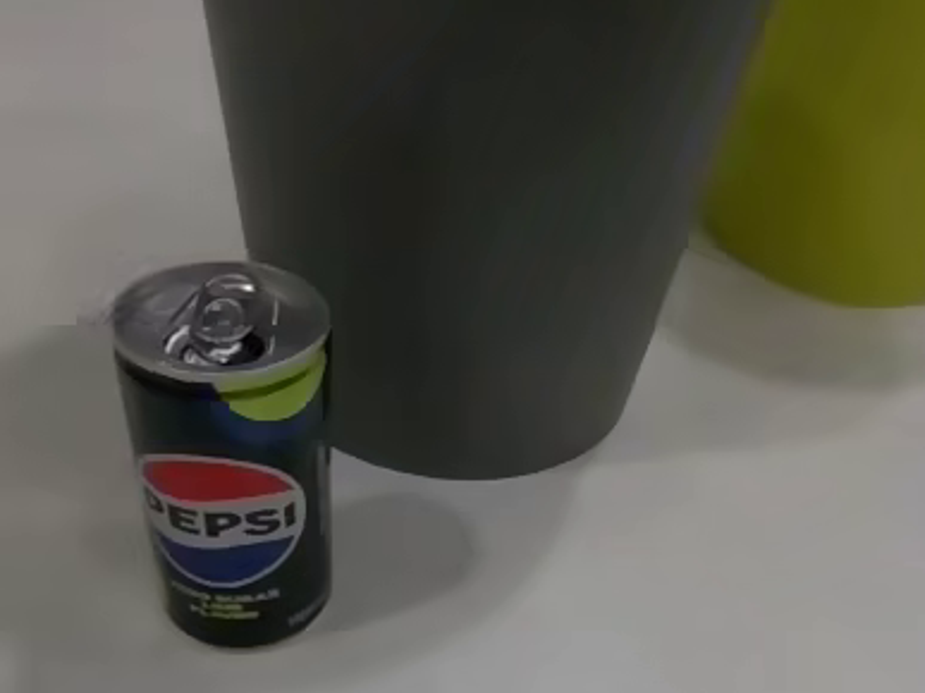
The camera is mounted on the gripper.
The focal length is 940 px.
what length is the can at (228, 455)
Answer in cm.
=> 11.1cm, roughly.
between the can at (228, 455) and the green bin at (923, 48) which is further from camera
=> The green bin is farther.
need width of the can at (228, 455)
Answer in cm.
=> It measures about 4.9cm.
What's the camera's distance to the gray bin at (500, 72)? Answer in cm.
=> Looks like 24.4cm.
